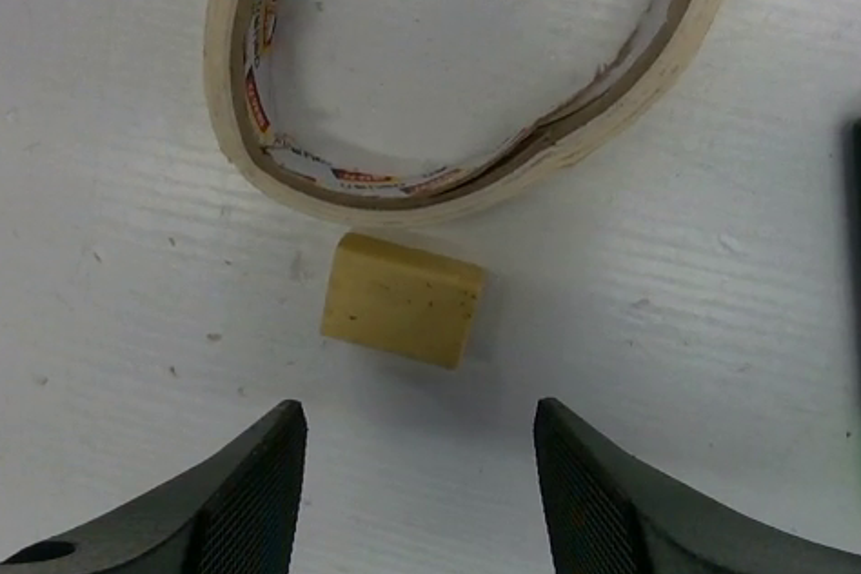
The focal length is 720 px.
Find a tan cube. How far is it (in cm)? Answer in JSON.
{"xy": [398, 298], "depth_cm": 15.4}
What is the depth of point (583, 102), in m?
0.136
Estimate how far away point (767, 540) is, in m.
0.076
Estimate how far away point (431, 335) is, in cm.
15.6
